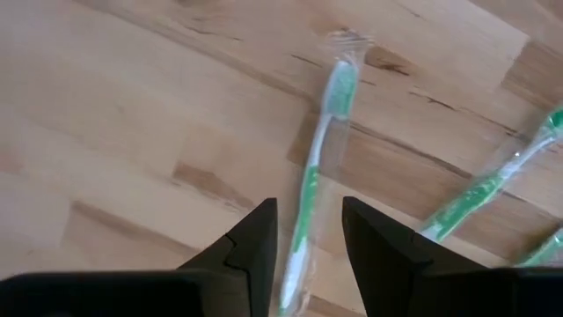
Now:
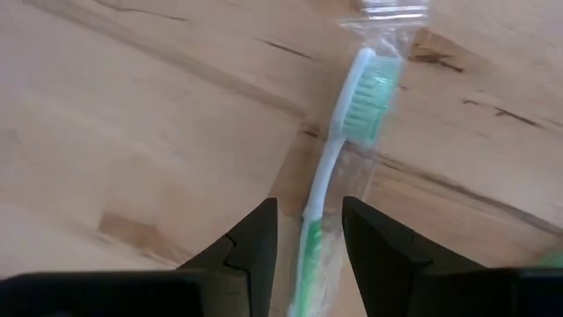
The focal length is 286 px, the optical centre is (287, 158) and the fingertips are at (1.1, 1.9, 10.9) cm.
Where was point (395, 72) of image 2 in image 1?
[355, 75]
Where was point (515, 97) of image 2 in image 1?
[439, 91]
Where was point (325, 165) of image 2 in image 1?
[320, 131]
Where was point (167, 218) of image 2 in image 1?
[222, 167]
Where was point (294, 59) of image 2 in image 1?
[307, 65]
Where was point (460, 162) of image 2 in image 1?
[408, 131]
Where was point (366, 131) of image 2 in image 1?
[341, 110]
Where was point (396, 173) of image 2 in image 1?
[366, 137]
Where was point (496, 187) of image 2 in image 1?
[431, 147]
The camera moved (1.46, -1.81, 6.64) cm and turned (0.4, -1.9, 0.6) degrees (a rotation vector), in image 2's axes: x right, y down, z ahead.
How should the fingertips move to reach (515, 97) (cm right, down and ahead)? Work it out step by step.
In image 1: (439, 91)
Lens distortion: small
Without the rotation = (439, 91) rotated by (-0.4, 1.9, -0.6) degrees = (450, 90)
Disparity in x = 450 − 515 = -65 px
Pixels from centre = 450 − 287 = 163 px
Depth = (focal length × move right − pixels from centre × move ahead) ÷ disparity = (286 × 1.46 − 163 × 6.64) ÷ (-65) = (417.56 − 1082.32) ÷ (-65) = -664.76 ÷ (-65) = 10.2 cm
Right of the camera = (x − centre x) × depth ÷ focal length = (515 − 287) × 10.2 ÷ 286 = 8.1 cm
Down from the camera = (y − centre y) × depth ÷ focal length = (97 − 158) × 10.2 ÷ 286 = -2.2 cm
Offset = (right, down, depth) − fingertips = (8.1, -2.2, 10.2) − (1.1, 1.9, 10.9) = (7.0, -4.1, -0.7) cm
Between the fingers? no
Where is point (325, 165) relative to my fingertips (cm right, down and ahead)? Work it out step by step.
In image 1: (320, 131)
Lens distortion: small
Without the rotation = (320, 131) rotated by (-0.4, 1.9, -0.6) degrees = (329, 133)
Disparity in y = 133 − 165 = -32 px
Pixels from centre = 133 − 158 = -25 px
Depth = (focal length × move down − pixels from centre × move ahead) ÷ disparity = (286 × (-1.81) − (-25) × 6.64) ÷ (-32) = (-517.66 − (-166)) ÷ (-32) = -351.66 ÷ (-32) = 11.0 cm
Right of the camera = (x − centre x) × depth ÷ focal length = (325 − 287) × 11.0 ÷ 286 = 1.5 cm
Down from the camera = (y − centre y) × depth ÷ focal length = (165 − 158) × 11.0 ÷ 286 = 0.3 cm
Offset = (right, down, depth) − fingertips = (1.5, 0.3, 11.0) − (1.1, 1.9, 10.9) = (0.4, -1.6, 0.1) cm
Between the fingers? maybe
